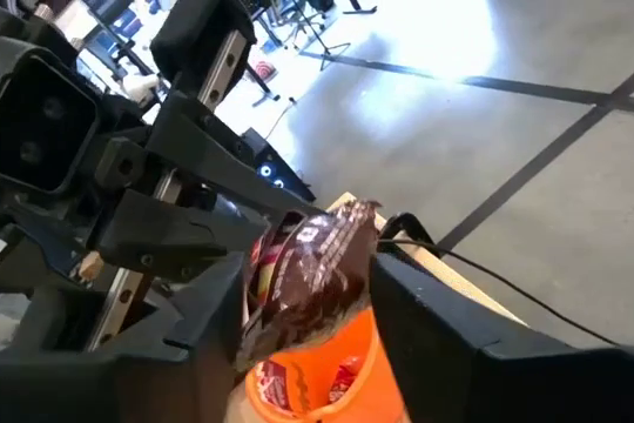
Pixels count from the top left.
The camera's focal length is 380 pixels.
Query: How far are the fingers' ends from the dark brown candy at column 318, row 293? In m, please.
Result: About 0.007 m.
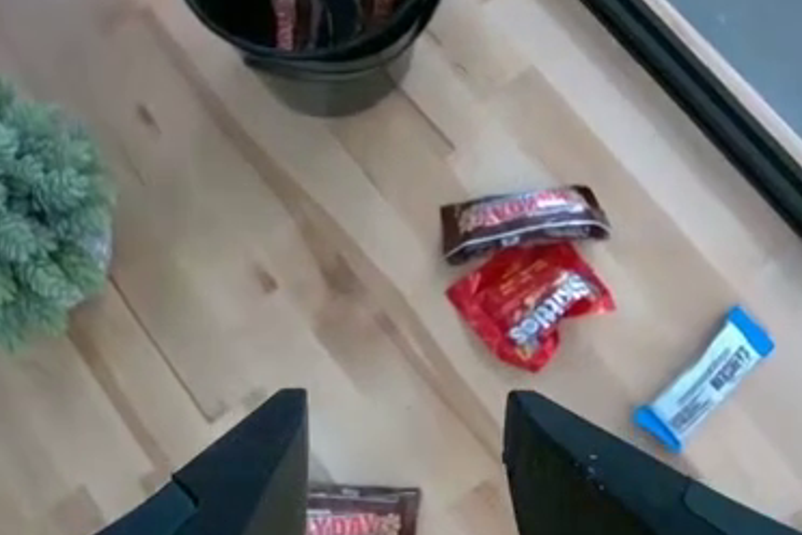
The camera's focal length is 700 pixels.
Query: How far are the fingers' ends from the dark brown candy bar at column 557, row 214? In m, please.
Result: About 0.332 m.
